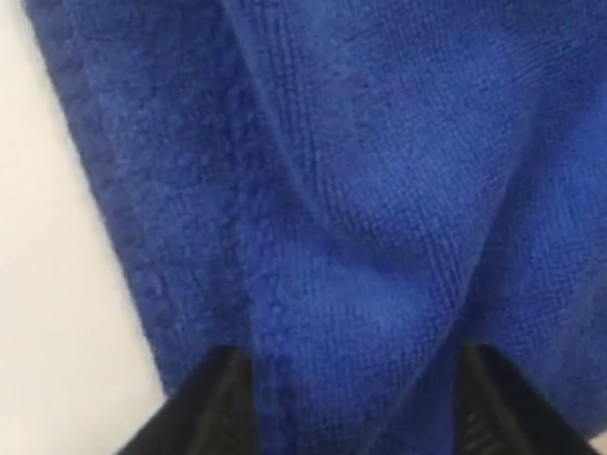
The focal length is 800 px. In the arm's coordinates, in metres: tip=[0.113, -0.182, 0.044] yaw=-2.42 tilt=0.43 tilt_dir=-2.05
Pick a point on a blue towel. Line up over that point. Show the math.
Blue towel: pixel (408, 97)
Going straight down, the gripper lands at: (313, 361)
Gap right in the image ≈ 0.020 m
Gap up in the image ≈ 0.044 m
Image right, in the arm's axes = (cos(yaw), sin(yaw)) = (cos(-2.42), sin(-2.42)) = (-0.751, -0.661)
Image up, in the arm's axes = (-sin(yaw), cos(yaw)) = (0.661, -0.751)
Move = gap right × image right + gap up × image up = 0.020 × (-0.751, -0.661) + 0.044 × (0.661, -0.751) = (0.014, -0.046) m
Target = tip + move = (0.113, -0.182) + (0.014, -0.046) = (0.127, -0.228) m
Distance to move = √(0.014² + (-0.046)²) = 0.048 m
Lined up before moving (within 0.02 m)? 0.048 ≥ 0.02, so no
